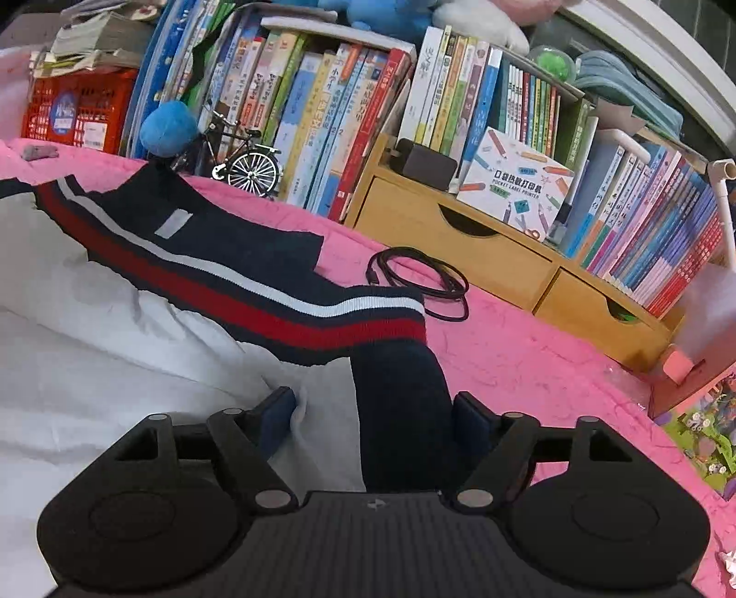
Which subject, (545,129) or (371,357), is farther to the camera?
(545,129)

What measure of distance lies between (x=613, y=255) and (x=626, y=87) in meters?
0.250

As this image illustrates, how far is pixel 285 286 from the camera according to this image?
17.7cm

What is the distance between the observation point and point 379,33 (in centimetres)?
30.9

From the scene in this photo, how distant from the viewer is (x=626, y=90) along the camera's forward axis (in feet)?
0.976

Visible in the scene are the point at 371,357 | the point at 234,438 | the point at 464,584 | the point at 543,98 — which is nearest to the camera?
the point at 464,584

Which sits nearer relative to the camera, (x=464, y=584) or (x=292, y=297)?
(x=464, y=584)

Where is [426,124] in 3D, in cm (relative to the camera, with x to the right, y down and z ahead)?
(6.2, -23.9, 37.5)

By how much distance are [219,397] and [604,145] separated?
0.464 m

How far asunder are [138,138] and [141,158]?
3.2cm

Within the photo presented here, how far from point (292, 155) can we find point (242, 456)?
40.4 centimetres

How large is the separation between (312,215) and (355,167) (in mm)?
74

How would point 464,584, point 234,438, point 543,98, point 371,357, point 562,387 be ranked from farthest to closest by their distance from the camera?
point 543,98
point 562,387
point 371,357
point 234,438
point 464,584

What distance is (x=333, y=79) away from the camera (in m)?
0.337

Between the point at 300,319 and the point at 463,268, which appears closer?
the point at 300,319

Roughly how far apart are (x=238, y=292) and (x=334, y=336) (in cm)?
5.3

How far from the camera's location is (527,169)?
12.79 inches

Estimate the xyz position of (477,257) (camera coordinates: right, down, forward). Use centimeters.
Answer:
(11.3, -6.8, 36.9)

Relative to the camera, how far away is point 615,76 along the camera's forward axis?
0.966 feet

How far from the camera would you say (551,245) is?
36.1 centimetres

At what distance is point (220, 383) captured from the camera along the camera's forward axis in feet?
0.406

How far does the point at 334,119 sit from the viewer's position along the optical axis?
0.361 m

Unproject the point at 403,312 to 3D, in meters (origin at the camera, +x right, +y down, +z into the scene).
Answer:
(0.014, -0.003, 0.173)
